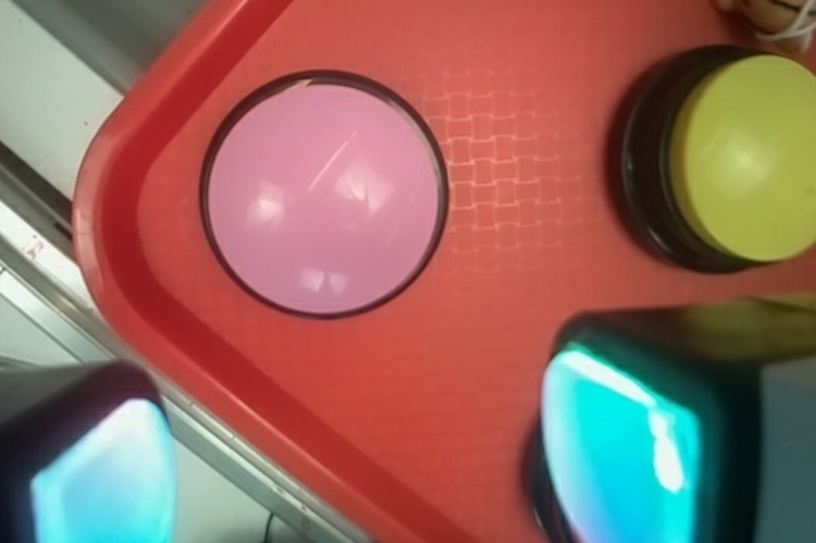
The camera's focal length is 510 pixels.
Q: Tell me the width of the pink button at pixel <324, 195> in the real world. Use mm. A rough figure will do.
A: 74 millimeters
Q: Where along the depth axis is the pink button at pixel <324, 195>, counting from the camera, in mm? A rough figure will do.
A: 151 millimeters
